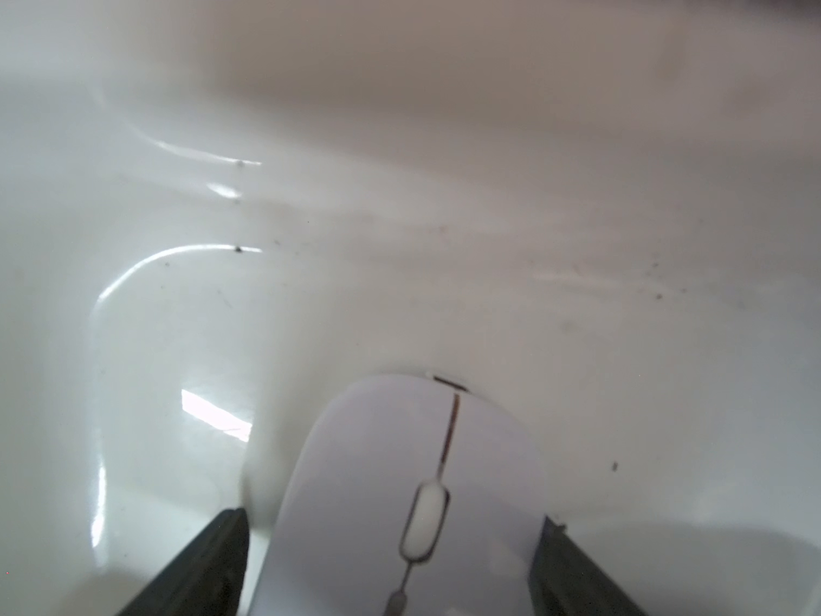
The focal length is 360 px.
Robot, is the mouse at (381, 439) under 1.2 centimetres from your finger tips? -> no
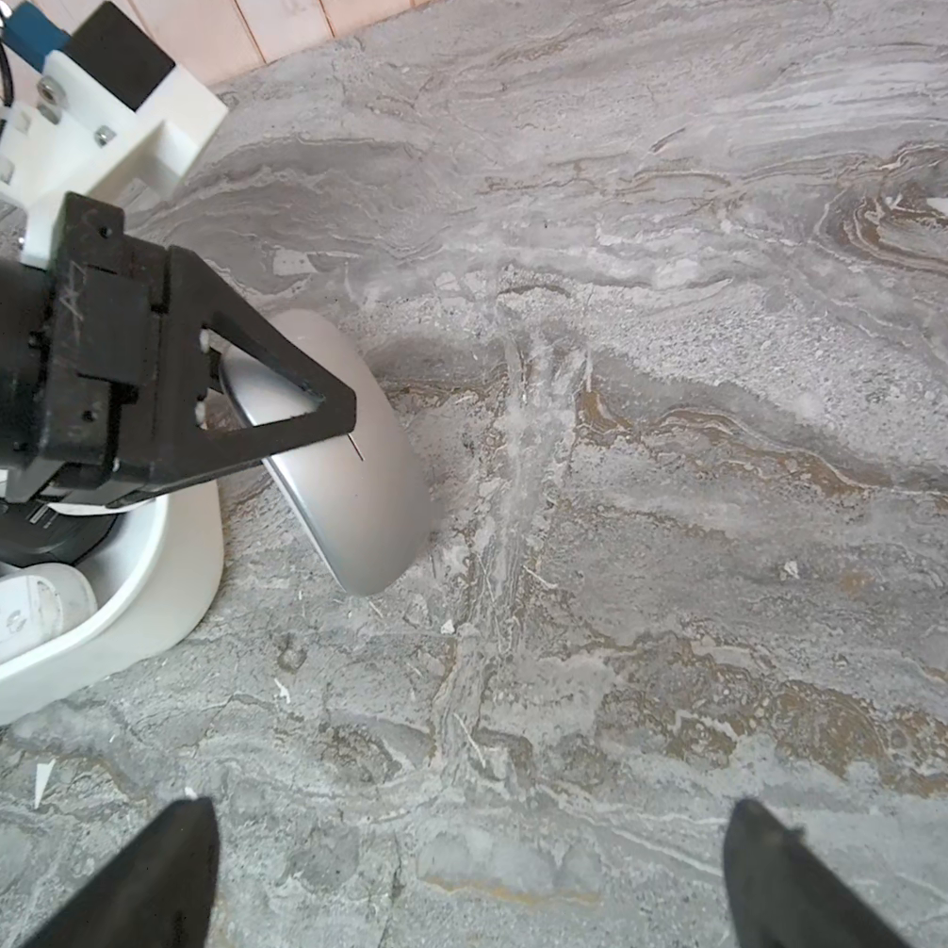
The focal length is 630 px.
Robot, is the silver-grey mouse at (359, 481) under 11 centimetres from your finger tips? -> no
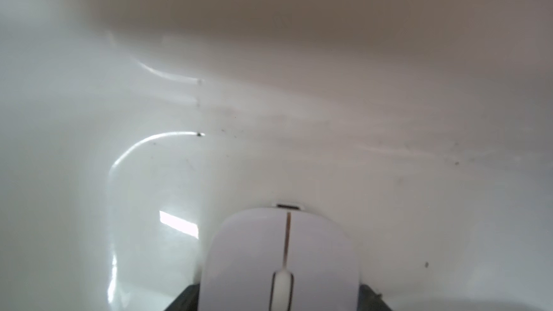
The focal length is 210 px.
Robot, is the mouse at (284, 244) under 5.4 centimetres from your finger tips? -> yes
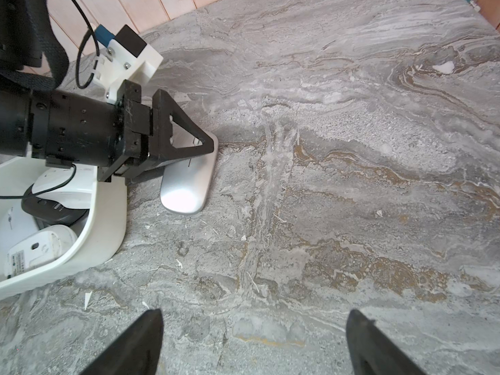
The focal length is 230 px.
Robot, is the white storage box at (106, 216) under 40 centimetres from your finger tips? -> yes
